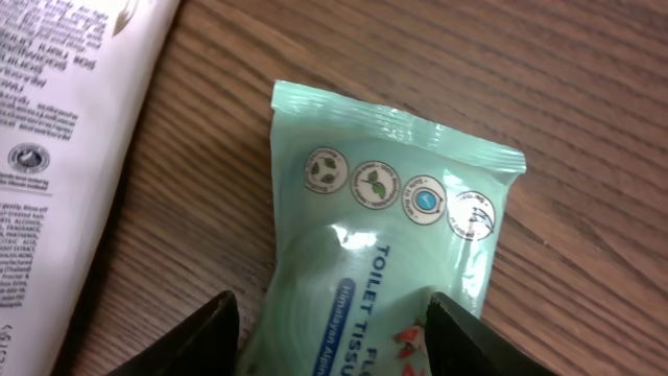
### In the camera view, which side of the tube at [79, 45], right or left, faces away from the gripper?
left

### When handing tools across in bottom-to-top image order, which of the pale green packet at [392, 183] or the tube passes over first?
the pale green packet

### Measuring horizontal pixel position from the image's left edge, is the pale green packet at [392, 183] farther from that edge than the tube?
yes

